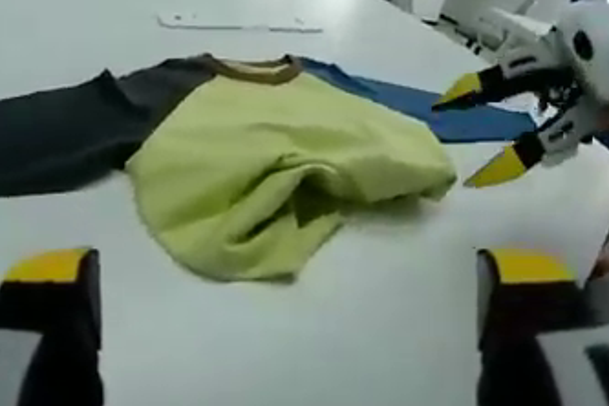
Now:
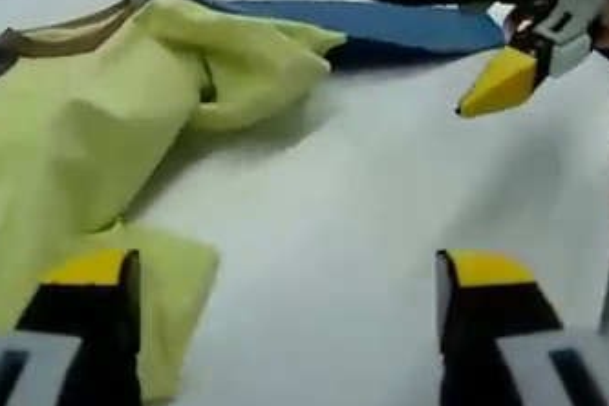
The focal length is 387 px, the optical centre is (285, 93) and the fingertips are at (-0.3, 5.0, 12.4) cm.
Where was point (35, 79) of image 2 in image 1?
[233, 93]
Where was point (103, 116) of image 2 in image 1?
[286, 135]
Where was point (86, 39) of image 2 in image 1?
[268, 77]
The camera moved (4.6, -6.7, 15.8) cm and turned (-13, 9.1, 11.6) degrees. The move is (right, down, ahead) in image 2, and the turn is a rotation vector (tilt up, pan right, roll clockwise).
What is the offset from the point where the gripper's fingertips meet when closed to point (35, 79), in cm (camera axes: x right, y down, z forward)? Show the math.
In image 1: (233, 93)
Lens distortion: too large to triangulate
Estimated depth ≈ 22.7 cm
Right of the camera ≈ -17.3 cm
Down from the camera ≈ -1.0 cm
From the fingertips = (right, down, depth) - fingertips = (-17.3, -1.0, 22.7) - (-0.3, 5.0, 12.4) = (-17.0, -6.0, 10.3) cm
Would the fingertips close on that exact spot? no
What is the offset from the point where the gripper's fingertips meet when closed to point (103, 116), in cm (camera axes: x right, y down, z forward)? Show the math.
In image 1: (286, 135)
Lens distortion: too large to triangulate
Estimated depth ≈ 16.6 cm
Right of the camera ≈ -8.5 cm
Down from the camera ≈ 1.0 cm
From the fingertips = (right, down, depth) - fingertips = (-8.5, 1.0, 16.6) - (-0.3, 5.0, 12.4) = (-8.2, -4.0, 4.2) cm
Would the fingertips close on that exact spot? no
